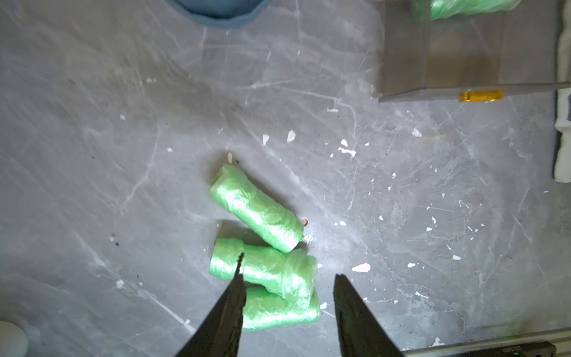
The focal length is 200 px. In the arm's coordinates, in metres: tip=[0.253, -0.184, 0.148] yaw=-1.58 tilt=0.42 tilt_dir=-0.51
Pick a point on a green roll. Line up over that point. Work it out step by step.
Green roll: at (270, 220)
Going straight down, the gripper lands at: (264, 215)
Offset right in the picture ≈ 0.006 m
Offset up in the picture ≈ -0.005 m
Picture right, in the arm's axes = (cos(yaw), sin(yaw)) = (cos(-1.58), sin(-1.58)) = (-0.009, -1.000)
Picture up, in the arm's axes = (-sin(yaw), cos(yaw)) = (1.000, -0.009)
Move = offset right × picture right + offset up × picture up = 0.006 × (-0.009, -1.000) + (-0.005) × (1.000, -0.009) = (-0.005, -0.006) m
Target = tip + move = (0.253, -0.184) + (-0.005, -0.006) = (0.248, -0.190) m
Length of the move = √((-0.005)² + (-0.006)²) = 0.008 m
Lined up to begin with (within 0.02 m)? 0.008 < 0.02, so yes
